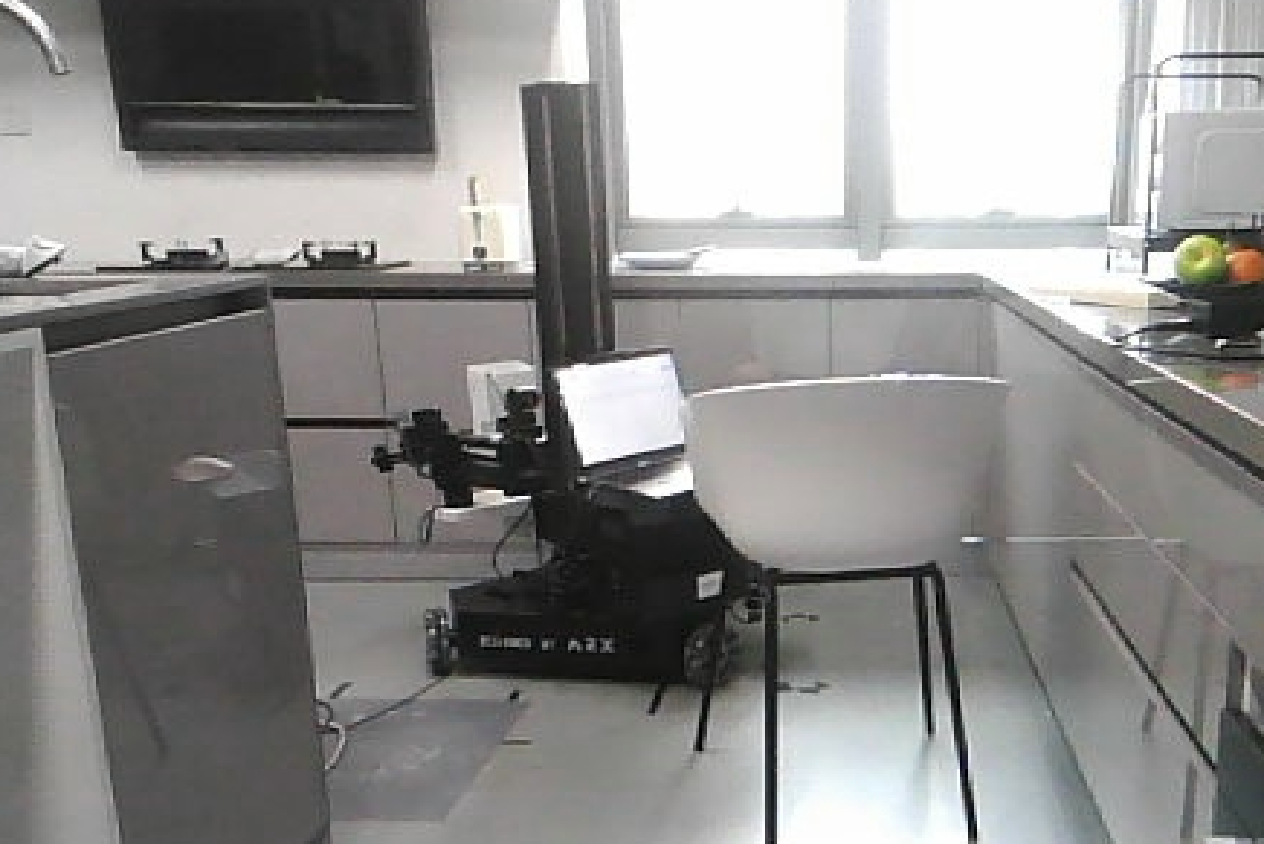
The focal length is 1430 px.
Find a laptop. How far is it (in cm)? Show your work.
Pixel: (624, 401)
Endpoints: (611, 355), (645, 493)
Span in pixels = √((645 − 611)² + (493 − 355)²) = 142 px
Physical span ≈ 31.6 cm
Distance = focal length × physical span / span in pixels = 1430 × 31.6 / 142 = 318.2 cm
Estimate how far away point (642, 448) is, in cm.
318.1
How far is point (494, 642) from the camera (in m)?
3.212
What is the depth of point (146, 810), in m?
1.620
